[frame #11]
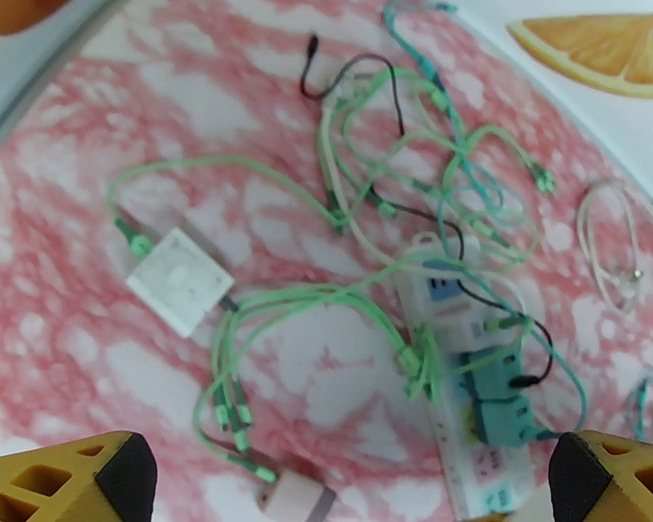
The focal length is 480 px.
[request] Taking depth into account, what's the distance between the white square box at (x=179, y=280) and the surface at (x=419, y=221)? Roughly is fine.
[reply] 22 cm
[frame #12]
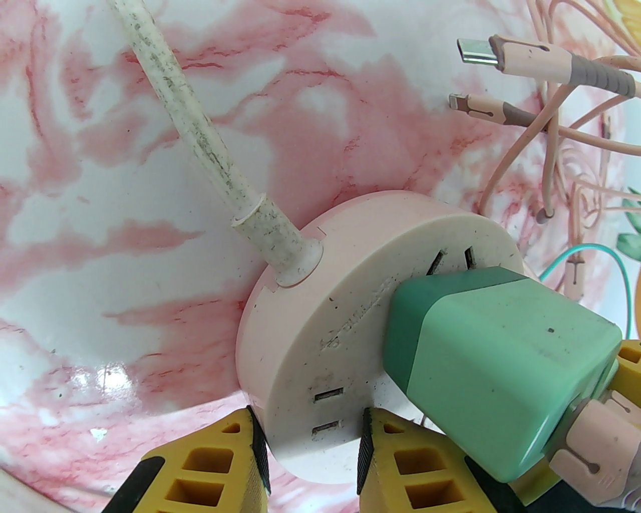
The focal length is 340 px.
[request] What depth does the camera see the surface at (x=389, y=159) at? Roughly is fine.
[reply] 10 cm
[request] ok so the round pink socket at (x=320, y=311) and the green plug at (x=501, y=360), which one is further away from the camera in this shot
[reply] the round pink socket
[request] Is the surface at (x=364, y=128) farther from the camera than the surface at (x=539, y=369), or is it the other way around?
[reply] the surface at (x=364, y=128)
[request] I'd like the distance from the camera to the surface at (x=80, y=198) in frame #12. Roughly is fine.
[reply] 6 cm
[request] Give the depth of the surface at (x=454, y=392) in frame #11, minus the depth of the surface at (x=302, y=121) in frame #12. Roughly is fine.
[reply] 28 cm
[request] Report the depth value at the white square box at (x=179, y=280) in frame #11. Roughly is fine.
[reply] 31 cm
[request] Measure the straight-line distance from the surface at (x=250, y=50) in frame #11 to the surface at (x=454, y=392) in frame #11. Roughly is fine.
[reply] 34 cm
